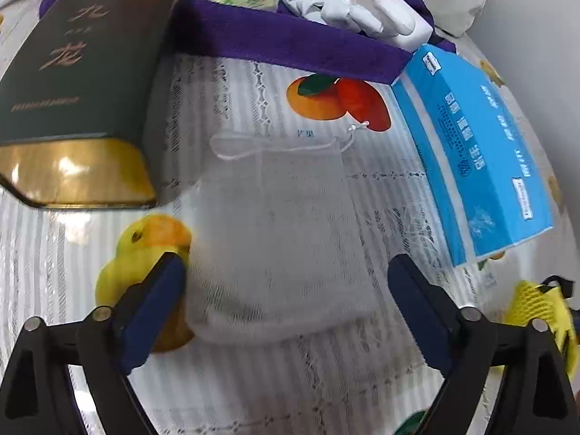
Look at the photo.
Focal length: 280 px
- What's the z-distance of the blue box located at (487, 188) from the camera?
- 128 mm
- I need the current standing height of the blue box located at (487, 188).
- 60 mm
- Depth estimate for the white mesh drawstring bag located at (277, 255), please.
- 129 mm
